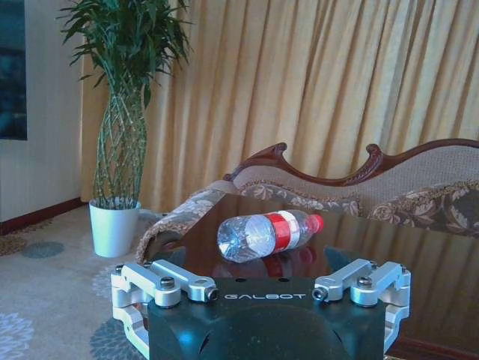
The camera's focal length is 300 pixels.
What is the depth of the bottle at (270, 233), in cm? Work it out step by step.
Actual size ≈ 6.0 cm
Edges: (266, 213), (274, 254)
Size in pixels = sqrt((274 - 266)^2 + (254 - 213)^2) = 42 px
Distance from the camera = focal length * actual size / size in pixels = 300 * 6.0 / 42 = 42.9 cm
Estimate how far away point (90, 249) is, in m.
2.007
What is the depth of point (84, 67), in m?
2.504
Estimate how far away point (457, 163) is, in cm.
168.7
